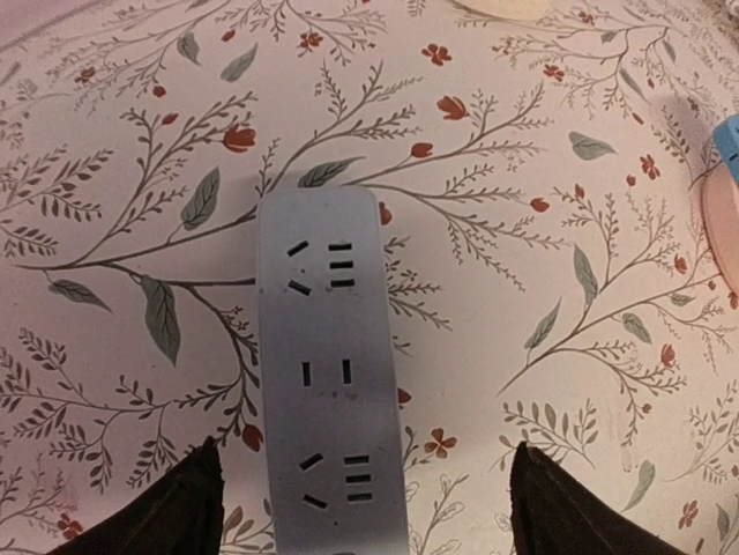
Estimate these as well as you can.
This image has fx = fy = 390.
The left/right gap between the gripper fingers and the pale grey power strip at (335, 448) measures 1.0 centimetres to the left.
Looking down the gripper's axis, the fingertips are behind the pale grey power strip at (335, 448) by 1.7 centimetres.
